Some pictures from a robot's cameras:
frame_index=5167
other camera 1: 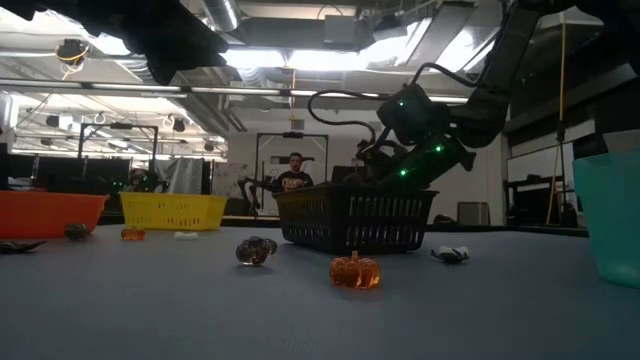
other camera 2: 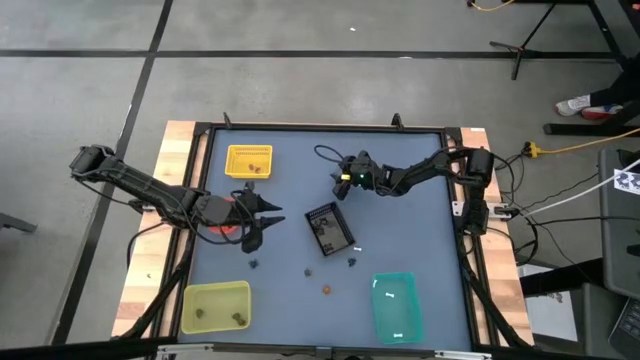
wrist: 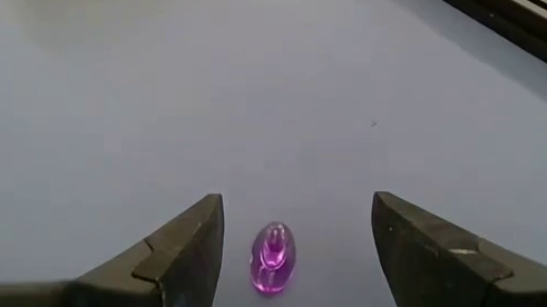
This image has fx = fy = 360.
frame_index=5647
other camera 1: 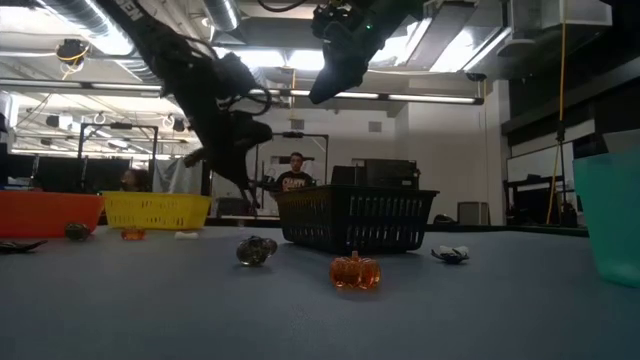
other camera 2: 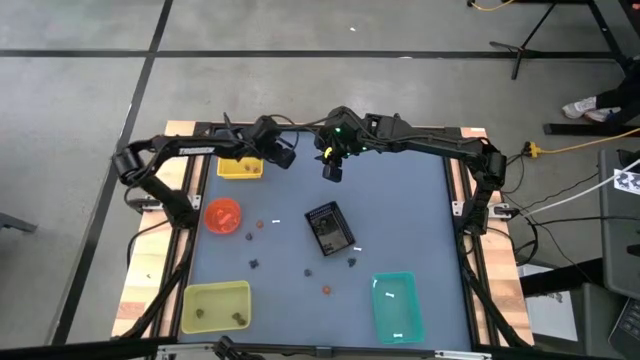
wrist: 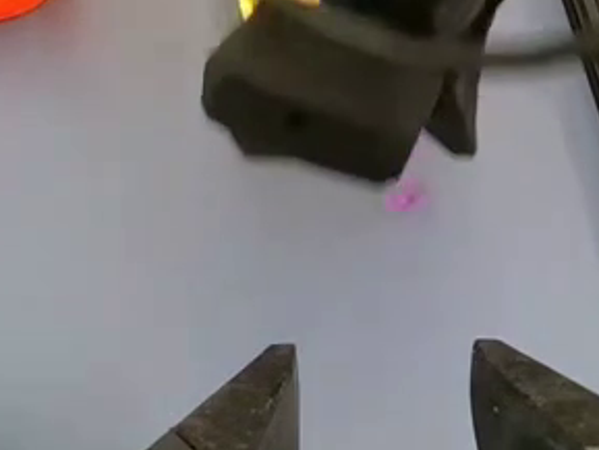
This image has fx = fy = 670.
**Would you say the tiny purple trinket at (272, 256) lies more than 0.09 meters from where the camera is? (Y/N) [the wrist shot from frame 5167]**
Y.

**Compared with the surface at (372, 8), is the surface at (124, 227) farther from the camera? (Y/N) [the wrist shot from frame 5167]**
N.

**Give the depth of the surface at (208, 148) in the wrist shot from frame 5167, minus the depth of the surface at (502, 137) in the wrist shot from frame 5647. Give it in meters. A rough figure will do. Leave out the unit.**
-0.24

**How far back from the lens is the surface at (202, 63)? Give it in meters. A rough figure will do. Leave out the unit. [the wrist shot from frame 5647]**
0.39

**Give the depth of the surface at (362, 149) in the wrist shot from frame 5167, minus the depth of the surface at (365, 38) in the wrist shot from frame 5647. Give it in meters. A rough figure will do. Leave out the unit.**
-0.04

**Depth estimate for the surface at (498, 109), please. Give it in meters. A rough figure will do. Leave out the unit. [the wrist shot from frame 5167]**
0.17

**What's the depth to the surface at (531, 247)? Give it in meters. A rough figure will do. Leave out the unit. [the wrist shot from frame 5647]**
0.36

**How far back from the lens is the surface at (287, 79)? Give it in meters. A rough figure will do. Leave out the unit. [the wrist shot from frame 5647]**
0.18

